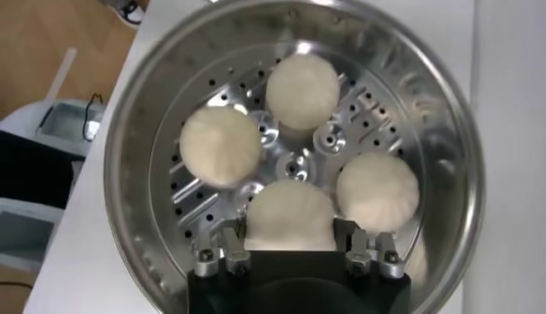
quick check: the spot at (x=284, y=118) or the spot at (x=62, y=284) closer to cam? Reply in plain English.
The spot at (x=284, y=118).
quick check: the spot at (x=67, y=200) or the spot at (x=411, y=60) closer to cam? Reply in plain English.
The spot at (x=411, y=60).
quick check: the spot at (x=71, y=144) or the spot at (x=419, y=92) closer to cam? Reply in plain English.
The spot at (x=419, y=92).
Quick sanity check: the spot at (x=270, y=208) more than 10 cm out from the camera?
Yes.
